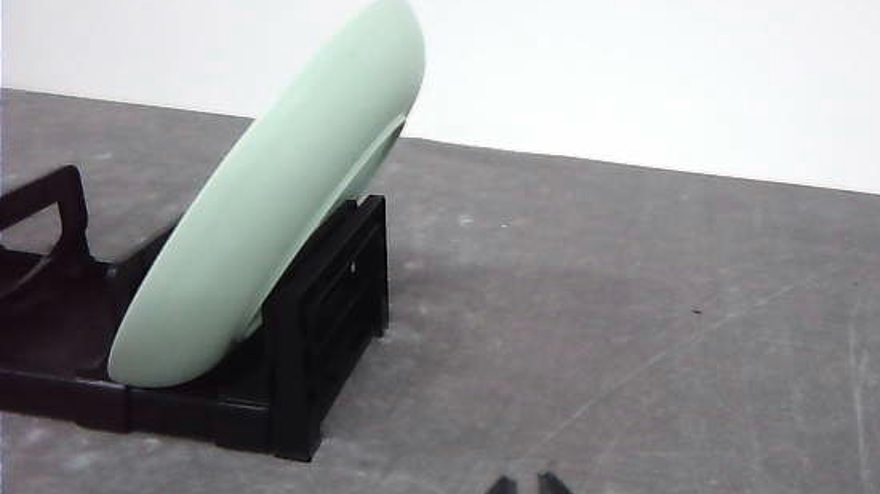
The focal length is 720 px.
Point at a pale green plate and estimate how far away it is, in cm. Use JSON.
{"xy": [311, 154], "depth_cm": 23.2}
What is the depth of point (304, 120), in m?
0.228
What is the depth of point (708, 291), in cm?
47.6
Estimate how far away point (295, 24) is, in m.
0.673
